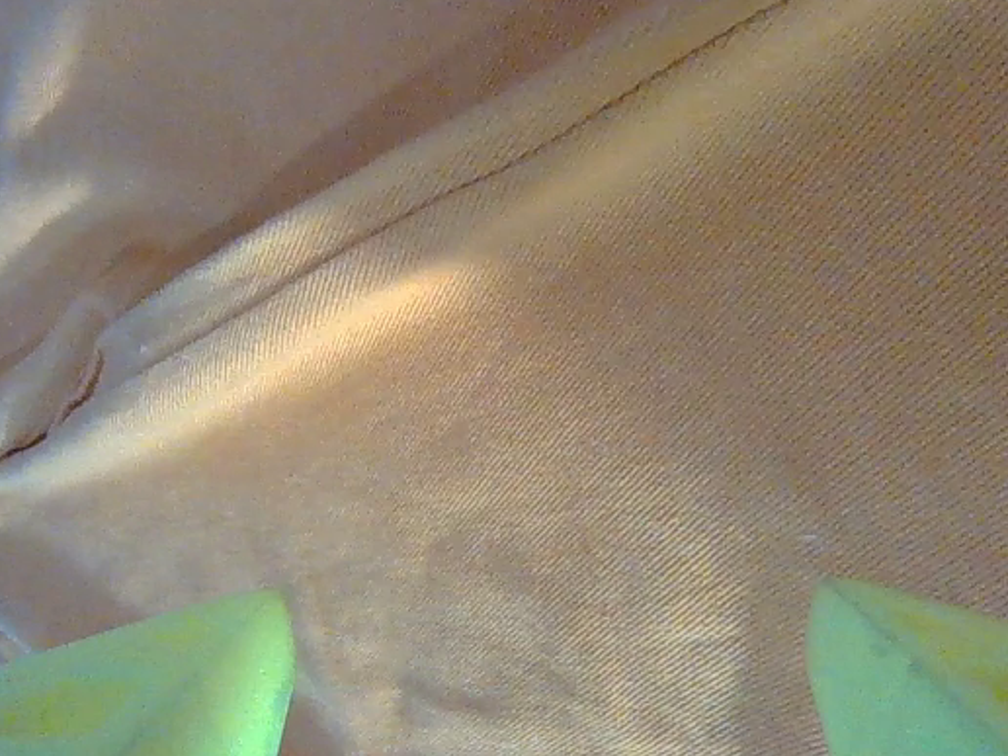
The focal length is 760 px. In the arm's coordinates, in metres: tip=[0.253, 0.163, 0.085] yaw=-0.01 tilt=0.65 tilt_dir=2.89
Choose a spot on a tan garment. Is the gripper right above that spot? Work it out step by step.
Tan garment: pixel (741, 307)
Spot straight below the gripper: (767, 422)
Offset right in the image ≈ -0.006 m
Offset up in the image ≈ 0.022 m
Image right, in the arm's axes = (cos(yaw), sin(yaw)) = (cos(-0.01), sin(-0.01)) = (1.000, -0.010)
Image up, in the arm's axes = (-sin(yaw), cos(yaw)) = (0.010, 1.000)
Move = offset right × image right + offset up × image up = -0.006 × (1.000, -0.010) + 0.022 × (0.010, 1.000) = (-0.006, 0.022) m
Target = tip + move = (0.253, 0.163) + (-0.006, 0.022) = (0.247, 0.185) m
Distance to move = √((-0.006)² + 0.022²) = 0.023 m
Lined up (within 0.02 m)? 0.023 ≥ 0.02, so no
